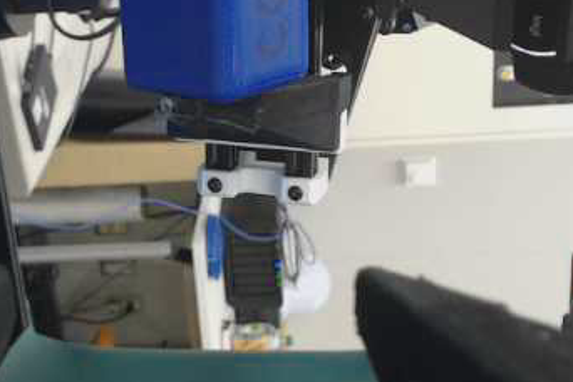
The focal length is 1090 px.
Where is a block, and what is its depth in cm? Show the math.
Pixel: (218, 17)
Edge pixels: (123, 19), (309, 19)
Span in the image = 309 - 123 = 186 px
Real span: about 5.2 cm
Distance = focal length * real span / span in the image = 1090 * 5.2 / 186 = 30.5 cm
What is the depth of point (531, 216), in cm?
328.4
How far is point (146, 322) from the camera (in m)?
3.640
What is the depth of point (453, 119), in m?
3.180
